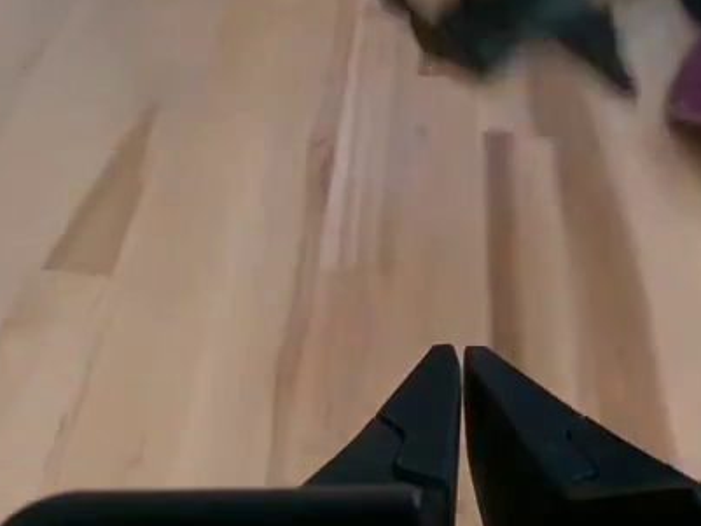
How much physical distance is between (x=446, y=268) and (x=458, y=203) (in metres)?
0.045

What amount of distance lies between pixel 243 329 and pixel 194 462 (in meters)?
0.062

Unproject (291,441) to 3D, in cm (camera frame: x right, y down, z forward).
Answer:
(-2.4, 7.6, 24.4)

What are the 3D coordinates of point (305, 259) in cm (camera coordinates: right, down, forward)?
(-2.2, -0.2, 29.4)

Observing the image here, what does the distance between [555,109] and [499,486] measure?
0.342 metres

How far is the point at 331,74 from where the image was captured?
37.3 centimetres

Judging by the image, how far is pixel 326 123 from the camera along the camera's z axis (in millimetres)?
348

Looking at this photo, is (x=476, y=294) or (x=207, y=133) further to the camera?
(x=207, y=133)

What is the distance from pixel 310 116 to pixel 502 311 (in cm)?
16.7

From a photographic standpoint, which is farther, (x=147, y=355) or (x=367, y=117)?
(x=367, y=117)

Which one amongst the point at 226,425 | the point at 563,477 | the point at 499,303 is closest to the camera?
the point at 563,477

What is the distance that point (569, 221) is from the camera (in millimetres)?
319

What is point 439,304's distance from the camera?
28.4 cm

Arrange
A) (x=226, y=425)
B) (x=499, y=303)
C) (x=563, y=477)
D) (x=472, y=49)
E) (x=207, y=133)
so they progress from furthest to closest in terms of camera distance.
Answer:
(x=207, y=133) > (x=499, y=303) > (x=226, y=425) > (x=472, y=49) > (x=563, y=477)

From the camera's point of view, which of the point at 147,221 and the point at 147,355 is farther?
the point at 147,221

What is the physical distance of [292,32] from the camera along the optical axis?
39.3cm

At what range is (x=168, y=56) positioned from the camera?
0.372 metres

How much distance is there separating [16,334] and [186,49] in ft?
0.674

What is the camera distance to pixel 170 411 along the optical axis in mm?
248

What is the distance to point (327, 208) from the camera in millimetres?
313

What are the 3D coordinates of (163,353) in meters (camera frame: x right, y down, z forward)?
(-0.082, 0.041, 0.263)

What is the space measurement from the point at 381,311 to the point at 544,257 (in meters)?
0.097

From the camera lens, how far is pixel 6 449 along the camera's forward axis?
0.777ft
